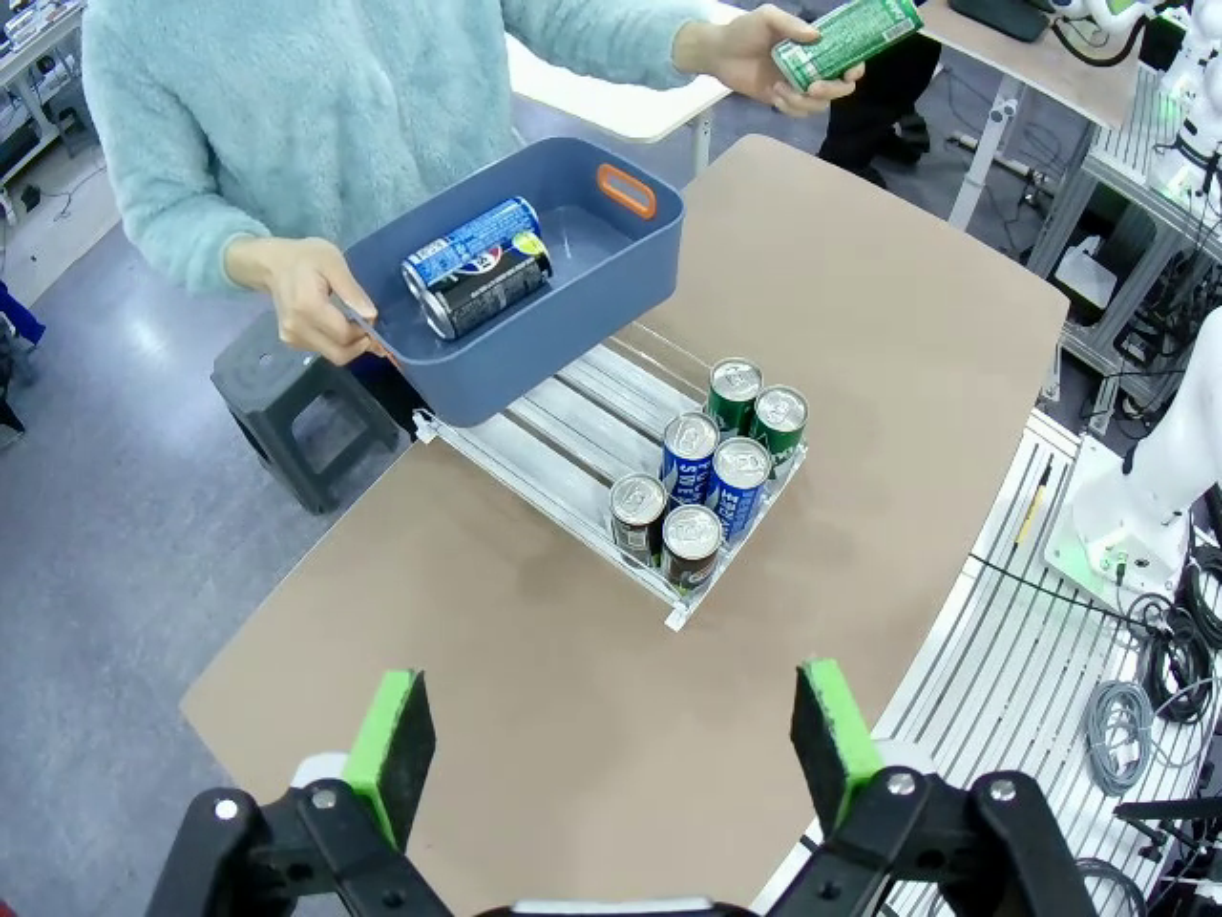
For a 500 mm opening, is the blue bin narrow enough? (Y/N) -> Y.
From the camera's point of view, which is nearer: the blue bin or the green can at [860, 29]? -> The green can.
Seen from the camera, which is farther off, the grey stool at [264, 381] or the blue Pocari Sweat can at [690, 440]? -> The grey stool.
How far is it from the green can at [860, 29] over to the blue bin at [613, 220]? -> 322 mm.
